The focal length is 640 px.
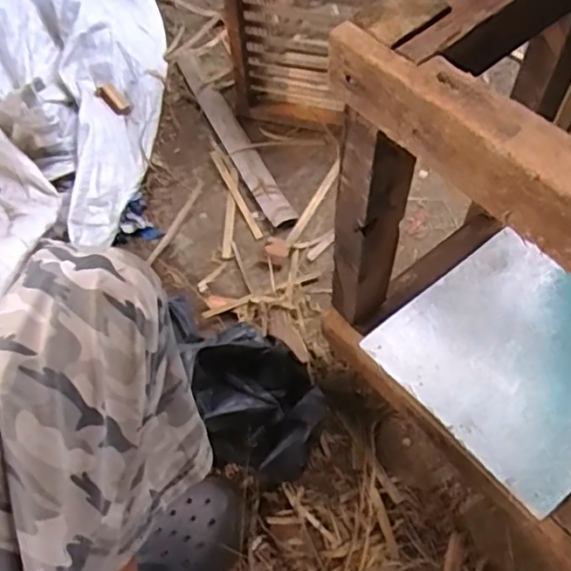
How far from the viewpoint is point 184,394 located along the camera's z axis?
0.618 metres

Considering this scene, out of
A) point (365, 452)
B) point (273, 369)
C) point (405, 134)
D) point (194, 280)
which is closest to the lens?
point (405, 134)

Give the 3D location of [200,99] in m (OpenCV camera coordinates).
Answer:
(-0.165, -0.360, 1.246)

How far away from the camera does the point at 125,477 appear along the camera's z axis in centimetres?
51.0

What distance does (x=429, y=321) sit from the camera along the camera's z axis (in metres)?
0.824

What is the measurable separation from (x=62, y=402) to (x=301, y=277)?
0.584m

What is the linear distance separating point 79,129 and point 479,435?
815mm

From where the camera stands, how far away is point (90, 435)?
1.543ft

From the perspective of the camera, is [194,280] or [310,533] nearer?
[310,533]

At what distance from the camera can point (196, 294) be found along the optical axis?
39.13 inches

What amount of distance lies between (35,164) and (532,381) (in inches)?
33.42

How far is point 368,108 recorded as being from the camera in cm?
47.6

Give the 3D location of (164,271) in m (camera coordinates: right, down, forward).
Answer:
(-0.195, -0.021, 1.032)

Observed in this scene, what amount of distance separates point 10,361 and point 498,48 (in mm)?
436

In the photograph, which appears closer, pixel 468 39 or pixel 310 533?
pixel 468 39

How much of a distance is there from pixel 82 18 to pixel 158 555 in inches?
39.45

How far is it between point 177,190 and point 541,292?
0.622m

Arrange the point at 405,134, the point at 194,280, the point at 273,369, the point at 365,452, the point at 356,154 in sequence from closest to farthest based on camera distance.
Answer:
1. the point at 405,134
2. the point at 356,154
3. the point at 273,369
4. the point at 365,452
5. the point at 194,280

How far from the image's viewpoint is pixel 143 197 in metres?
1.094

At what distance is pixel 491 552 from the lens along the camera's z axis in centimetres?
79.2

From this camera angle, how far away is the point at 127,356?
47.9cm

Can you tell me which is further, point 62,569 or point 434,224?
point 434,224

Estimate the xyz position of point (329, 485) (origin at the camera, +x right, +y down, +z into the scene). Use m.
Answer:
(0.060, 0.269, 0.853)
